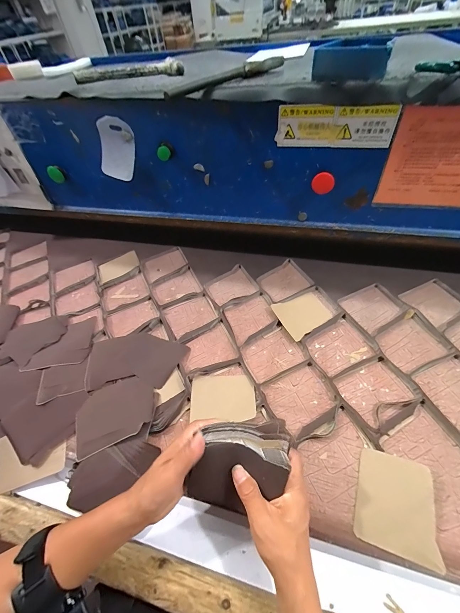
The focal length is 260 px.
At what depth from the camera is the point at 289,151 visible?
0.477 metres

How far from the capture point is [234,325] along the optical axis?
1.823 feet

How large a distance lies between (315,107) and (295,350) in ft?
1.360

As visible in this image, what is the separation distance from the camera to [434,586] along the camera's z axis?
32.0cm

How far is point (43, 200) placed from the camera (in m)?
0.688

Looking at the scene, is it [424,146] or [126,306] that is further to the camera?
[126,306]

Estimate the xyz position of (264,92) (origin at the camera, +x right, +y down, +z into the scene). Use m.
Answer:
(0.055, -0.337, 0.415)

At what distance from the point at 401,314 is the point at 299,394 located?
268mm

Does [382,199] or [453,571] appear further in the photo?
[382,199]

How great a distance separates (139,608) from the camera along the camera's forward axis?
30.9 cm

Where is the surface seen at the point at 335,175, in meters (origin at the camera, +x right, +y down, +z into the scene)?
(0.196, -0.243, 0.489)

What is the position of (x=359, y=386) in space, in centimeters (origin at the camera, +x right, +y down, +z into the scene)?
(22.3, 13.8, 45.2)

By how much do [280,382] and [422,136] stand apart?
1.511 feet

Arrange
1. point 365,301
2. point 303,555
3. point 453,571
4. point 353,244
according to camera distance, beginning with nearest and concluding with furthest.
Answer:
point 303,555 → point 453,571 → point 365,301 → point 353,244

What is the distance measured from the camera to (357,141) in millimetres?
442

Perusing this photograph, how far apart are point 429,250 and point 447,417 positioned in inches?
19.36

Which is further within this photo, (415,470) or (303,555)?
(415,470)

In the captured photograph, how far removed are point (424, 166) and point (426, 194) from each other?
5.1cm

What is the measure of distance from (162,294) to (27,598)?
48.8 centimetres

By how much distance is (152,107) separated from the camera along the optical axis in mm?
475

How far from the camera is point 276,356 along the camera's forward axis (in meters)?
0.502

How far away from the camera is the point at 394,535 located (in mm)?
327

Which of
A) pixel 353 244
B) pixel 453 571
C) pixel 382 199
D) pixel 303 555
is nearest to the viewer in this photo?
pixel 303 555
